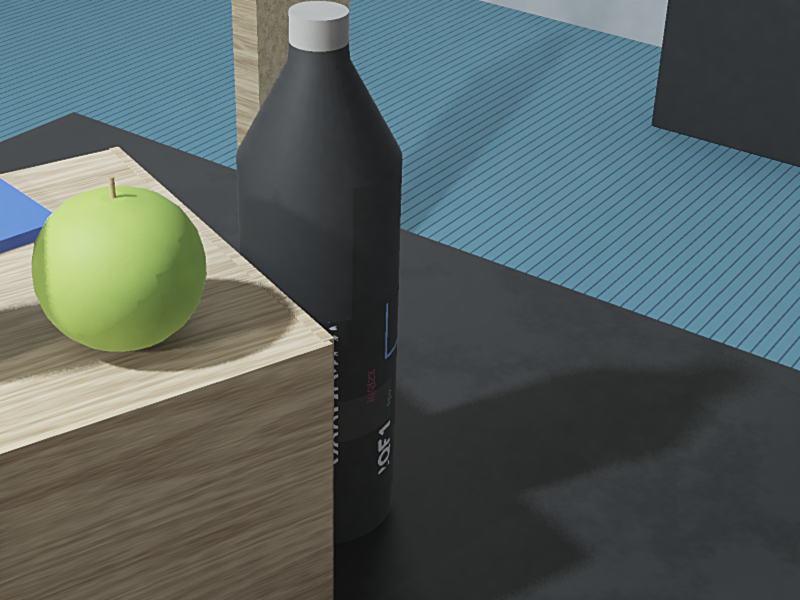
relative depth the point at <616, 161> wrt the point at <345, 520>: 2458 millimeters
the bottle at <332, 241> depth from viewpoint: 677 millimeters
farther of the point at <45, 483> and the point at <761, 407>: the point at <761, 407>
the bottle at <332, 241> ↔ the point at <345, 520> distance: 187 millimeters
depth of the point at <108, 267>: 575 millimeters
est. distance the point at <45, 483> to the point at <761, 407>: 529 millimeters
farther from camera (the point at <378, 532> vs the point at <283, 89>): the point at <378, 532>
